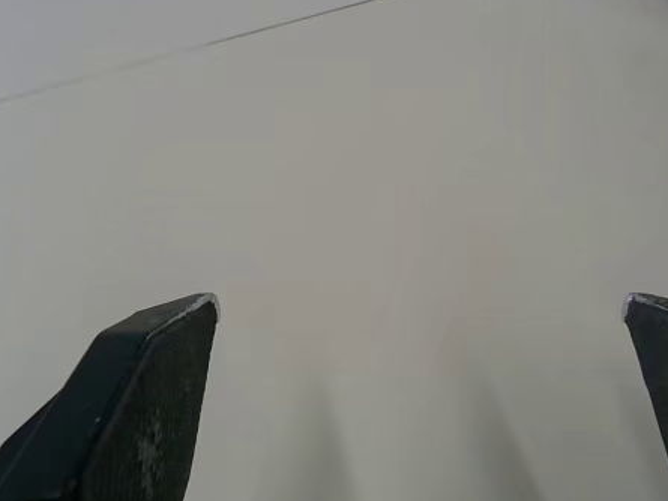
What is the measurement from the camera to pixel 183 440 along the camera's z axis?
8.3 cm

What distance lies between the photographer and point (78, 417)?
0.062m

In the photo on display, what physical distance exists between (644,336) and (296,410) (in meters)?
0.088

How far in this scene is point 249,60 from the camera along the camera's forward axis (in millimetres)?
258

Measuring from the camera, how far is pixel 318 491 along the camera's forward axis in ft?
0.456

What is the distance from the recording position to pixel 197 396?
90 mm

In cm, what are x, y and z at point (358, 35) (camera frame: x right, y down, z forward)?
(1.0, -9.4, 25.9)

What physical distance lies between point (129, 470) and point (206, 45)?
23.9 cm

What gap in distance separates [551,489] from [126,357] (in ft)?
0.342

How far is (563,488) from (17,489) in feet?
0.376

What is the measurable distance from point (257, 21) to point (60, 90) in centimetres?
9.2

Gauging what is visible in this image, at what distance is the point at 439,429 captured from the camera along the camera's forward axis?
14.3 centimetres

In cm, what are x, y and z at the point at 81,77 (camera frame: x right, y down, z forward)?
(-11.0, -7.6, 26.6)

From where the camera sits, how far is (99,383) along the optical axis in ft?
0.217

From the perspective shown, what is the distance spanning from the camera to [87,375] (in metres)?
0.068

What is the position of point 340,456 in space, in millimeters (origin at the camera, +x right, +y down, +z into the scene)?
(1, 50, 143)

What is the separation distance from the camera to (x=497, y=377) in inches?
5.79

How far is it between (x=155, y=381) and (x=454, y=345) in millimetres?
98
